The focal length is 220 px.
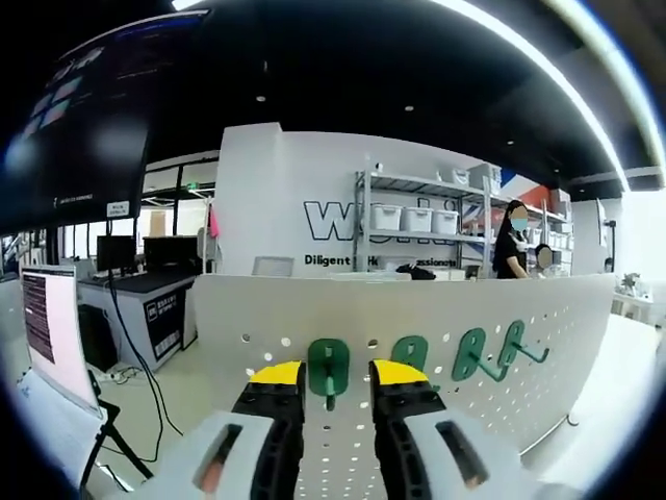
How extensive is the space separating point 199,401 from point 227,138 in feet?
9.480

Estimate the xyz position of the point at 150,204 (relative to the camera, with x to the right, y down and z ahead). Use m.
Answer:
(-3.407, -0.988, 2.914)

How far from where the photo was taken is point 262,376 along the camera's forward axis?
8.9cm

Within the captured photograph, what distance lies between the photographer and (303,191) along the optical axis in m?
2.559

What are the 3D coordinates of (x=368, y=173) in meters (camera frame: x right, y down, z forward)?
(0.326, -0.810, 1.984)

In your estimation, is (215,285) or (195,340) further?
(195,340)

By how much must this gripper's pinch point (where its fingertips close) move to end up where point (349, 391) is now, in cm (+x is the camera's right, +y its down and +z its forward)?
(1.2, 3.8, 0.3)

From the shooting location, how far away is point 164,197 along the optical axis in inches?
115.90

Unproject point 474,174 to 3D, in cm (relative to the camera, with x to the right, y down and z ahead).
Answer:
(181.5, -109.1, 230.6)

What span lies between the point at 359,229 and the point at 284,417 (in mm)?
2588

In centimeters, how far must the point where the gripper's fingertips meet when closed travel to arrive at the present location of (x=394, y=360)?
4.4

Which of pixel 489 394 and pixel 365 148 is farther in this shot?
pixel 365 148

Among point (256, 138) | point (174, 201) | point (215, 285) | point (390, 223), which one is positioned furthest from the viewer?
point (174, 201)

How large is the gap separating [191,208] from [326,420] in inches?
149.48

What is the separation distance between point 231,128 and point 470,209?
3.499m

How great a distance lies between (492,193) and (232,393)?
120.43 inches

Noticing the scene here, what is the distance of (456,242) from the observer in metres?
2.749

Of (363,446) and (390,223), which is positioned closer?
(363,446)

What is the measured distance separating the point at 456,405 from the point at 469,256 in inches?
126.32

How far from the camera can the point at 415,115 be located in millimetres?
2044

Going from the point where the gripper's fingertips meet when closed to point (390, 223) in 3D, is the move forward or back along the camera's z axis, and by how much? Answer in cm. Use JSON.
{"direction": "forward", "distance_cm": 192.6}

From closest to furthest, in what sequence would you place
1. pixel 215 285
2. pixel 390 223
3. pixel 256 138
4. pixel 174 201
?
pixel 215 285
pixel 390 223
pixel 256 138
pixel 174 201

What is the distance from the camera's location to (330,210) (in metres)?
2.611

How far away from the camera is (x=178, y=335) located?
1.722 meters

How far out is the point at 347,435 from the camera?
132 millimetres

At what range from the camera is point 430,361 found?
128 mm

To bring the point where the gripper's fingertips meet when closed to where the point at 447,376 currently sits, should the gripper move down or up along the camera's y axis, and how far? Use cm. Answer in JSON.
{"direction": "down", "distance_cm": 3.7}
